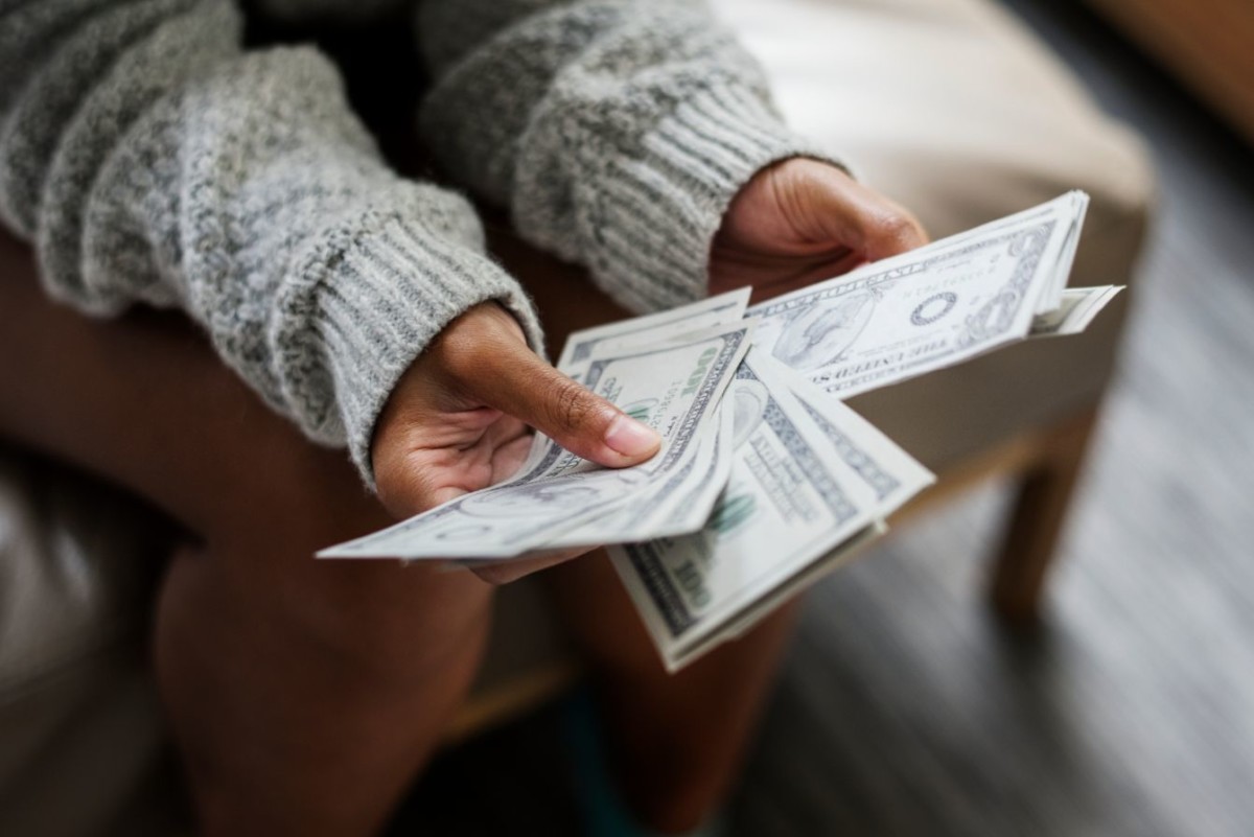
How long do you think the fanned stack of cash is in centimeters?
25 cm
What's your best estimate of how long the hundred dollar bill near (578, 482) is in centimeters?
15 cm
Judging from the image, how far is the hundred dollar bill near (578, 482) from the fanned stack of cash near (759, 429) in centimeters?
6 cm
